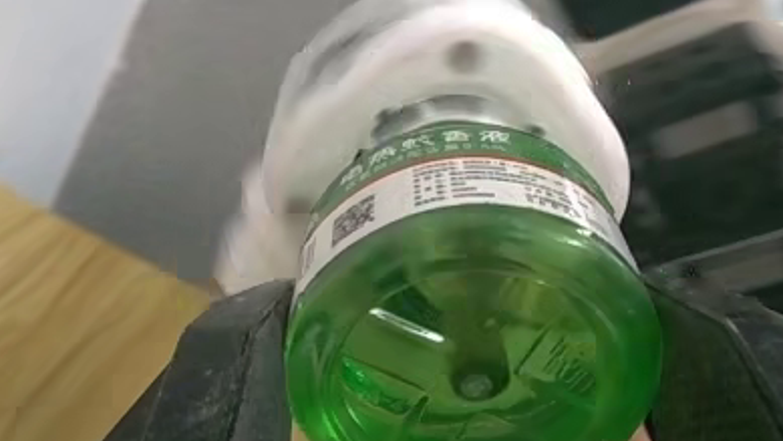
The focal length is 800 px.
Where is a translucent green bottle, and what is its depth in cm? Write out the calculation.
Pixel: (476, 337)
Edges: (292, 314), (655, 314)
Span in pixels = 655 - 292 = 363 px
Actual span ≈ 4.1 cm
Distance from the camera = focal length × actual span / span in pixels = 800 × 4.1 / 363 = 9.0 cm
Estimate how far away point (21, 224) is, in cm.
49.4
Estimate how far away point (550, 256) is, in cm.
8.5
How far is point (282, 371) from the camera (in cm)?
9.3
